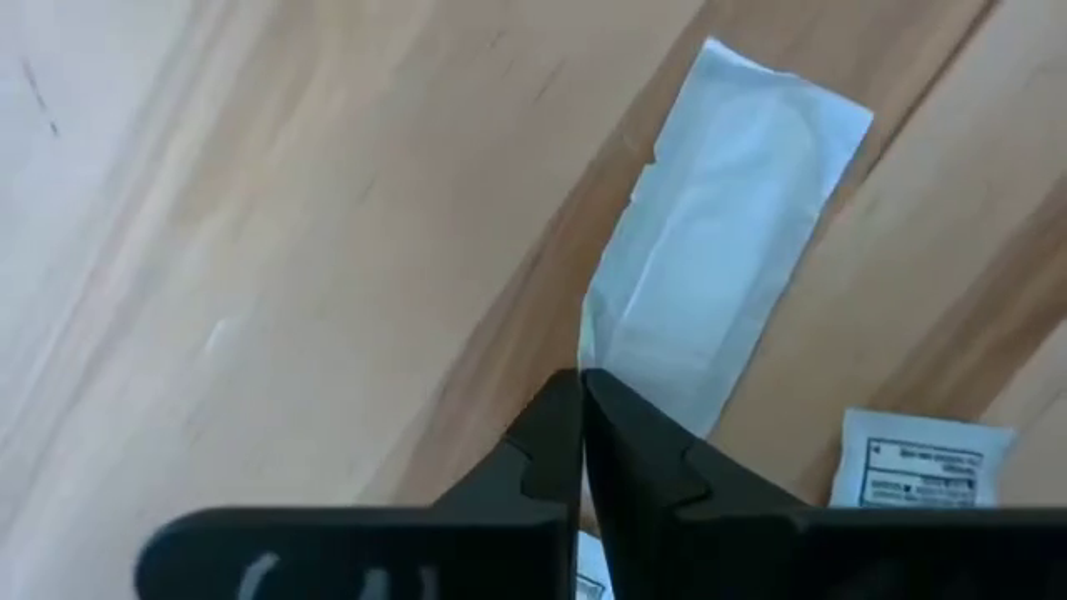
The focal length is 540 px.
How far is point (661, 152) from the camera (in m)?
0.093
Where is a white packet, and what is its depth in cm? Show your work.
Pixel: (921, 464)
Edge pixels: (843, 457), (997, 477)
Size in the image = √((997 − 843)² + (477 − 457)²) = 155 px
Actual size ≈ 2.5 cm
Depth = focal length × actual size ÷ size in the image = 540 × 2.5 ÷ 155 = 8.7 cm
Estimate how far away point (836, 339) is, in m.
0.092
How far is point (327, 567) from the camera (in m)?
0.035
